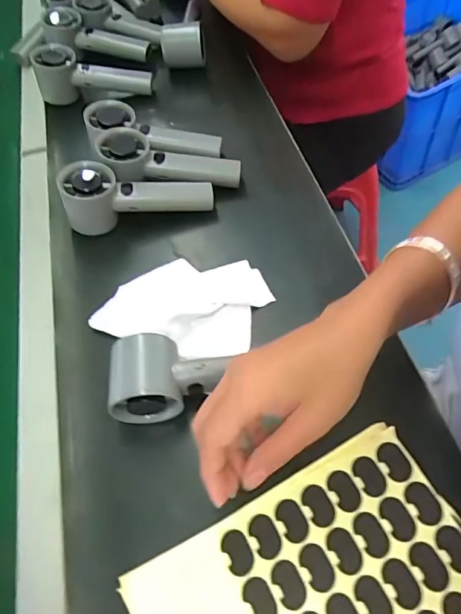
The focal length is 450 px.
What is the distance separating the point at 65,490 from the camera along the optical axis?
347 millimetres

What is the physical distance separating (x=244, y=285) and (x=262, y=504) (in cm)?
19.5

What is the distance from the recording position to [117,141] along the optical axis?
48.5 cm

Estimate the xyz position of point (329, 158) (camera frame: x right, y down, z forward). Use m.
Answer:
(0.180, -0.268, 0.806)

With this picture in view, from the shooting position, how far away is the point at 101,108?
507mm

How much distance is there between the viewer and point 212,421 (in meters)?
0.261

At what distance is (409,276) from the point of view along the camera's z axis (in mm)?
306

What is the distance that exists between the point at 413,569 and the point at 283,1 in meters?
0.614

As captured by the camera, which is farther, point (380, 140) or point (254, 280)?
point (380, 140)

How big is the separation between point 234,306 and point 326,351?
16.4 cm

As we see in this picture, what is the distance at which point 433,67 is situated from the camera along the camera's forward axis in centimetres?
164.1

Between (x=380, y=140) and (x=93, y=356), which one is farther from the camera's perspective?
(x=380, y=140)

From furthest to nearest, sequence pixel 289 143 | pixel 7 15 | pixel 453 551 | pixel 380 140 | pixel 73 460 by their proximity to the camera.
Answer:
1. pixel 7 15
2. pixel 380 140
3. pixel 289 143
4. pixel 73 460
5. pixel 453 551

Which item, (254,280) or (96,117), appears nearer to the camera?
(254,280)

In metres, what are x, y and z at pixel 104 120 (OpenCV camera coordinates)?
(-0.142, -0.211, 0.503)

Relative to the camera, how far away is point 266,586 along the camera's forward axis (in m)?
0.299

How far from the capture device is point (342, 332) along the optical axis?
0.277 metres

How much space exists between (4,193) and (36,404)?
439 mm

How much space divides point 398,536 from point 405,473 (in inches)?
1.71

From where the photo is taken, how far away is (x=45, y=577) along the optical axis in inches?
12.33

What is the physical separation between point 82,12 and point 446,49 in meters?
1.516

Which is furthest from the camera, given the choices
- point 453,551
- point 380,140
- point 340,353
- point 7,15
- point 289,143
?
point 7,15

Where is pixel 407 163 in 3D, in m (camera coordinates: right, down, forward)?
(0.558, -0.454, 1.407)
